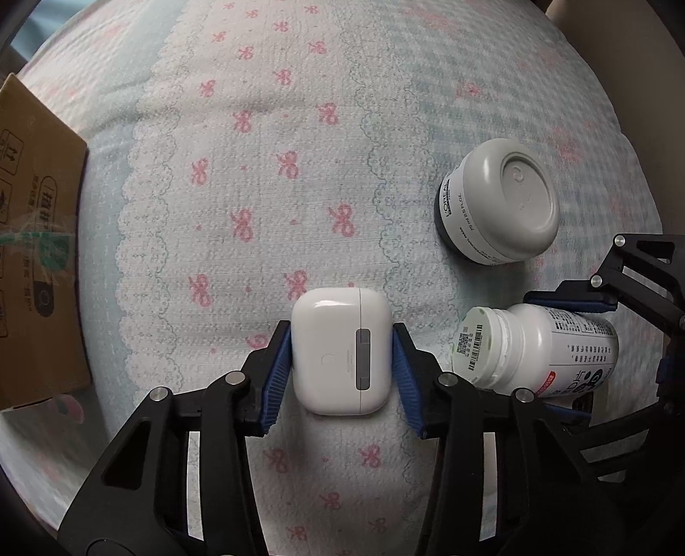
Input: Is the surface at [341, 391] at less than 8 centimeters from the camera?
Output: no
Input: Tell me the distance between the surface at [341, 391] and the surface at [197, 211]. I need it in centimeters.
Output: approximately 11.1 centimeters
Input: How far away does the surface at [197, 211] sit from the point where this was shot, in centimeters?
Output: approximately 11.8 centimeters
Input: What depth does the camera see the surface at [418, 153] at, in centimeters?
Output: approximately 13.4 centimeters
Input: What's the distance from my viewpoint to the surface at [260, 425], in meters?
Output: approximately 0.066 meters
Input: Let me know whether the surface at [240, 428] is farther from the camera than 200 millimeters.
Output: no
